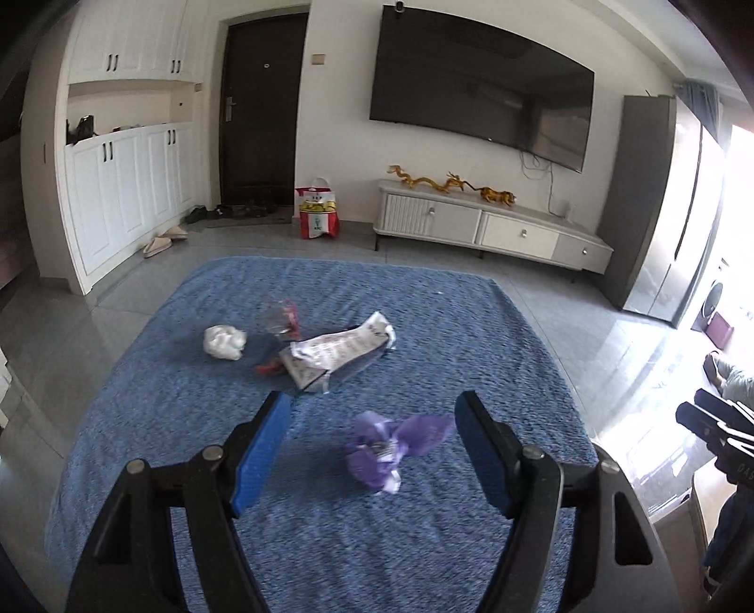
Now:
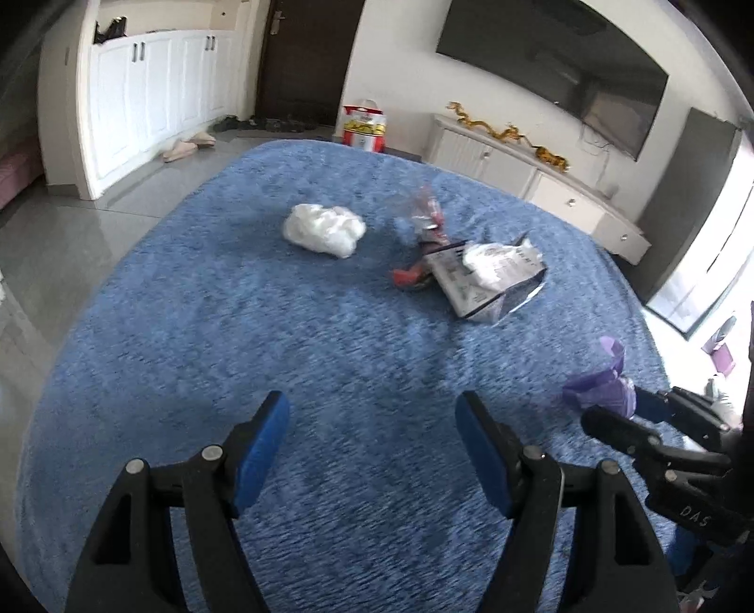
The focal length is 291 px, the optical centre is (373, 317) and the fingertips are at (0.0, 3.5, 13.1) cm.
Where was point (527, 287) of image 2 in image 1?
[368, 358]
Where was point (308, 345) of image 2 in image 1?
[208, 414]
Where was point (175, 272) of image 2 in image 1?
[144, 376]
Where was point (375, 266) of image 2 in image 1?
[253, 363]
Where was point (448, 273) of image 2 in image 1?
[292, 362]
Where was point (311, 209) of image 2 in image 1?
[214, 330]
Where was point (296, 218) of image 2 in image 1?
[206, 337]
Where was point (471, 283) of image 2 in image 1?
[306, 367]
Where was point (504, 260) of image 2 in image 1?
[350, 340]
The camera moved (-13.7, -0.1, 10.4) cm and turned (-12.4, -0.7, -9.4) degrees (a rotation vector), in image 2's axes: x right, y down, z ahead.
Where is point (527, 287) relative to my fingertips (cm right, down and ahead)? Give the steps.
Match in image 1: (368, 358)
Lens distortion: too large to triangulate
Depth by eye ≈ 22.1 cm
Right of the camera ≈ 13.1 cm
Down from the camera ≈ -2.6 cm
Offset = (right, down, depth) - fingertips = (13.1, -2.6, 22.1) - (0.0, 3.5, 13.1) = (13.1, -6.1, 9.0) cm
Between the fingers? no
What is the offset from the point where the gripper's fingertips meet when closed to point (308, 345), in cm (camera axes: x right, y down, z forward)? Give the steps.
Match in image 1: (208, 414)
Lens distortion: too large to triangulate
Depth by eye ≈ 16.0 cm
Right of the camera = (x - centre x) · depth / focal length = (308 - 373) · 16.0 / 291 = -3.6 cm
Down from the camera = (y - centre y) · depth / focal length = (345 - 317) · 16.0 / 291 = 1.5 cm
Offset = (right, down, depth) - fingertips = (-3.6, 1.5, 16.0) - (0.0, 3.5, 13.1) = (-3.6, -2.0, 2.9) cm
Between the fingers? no
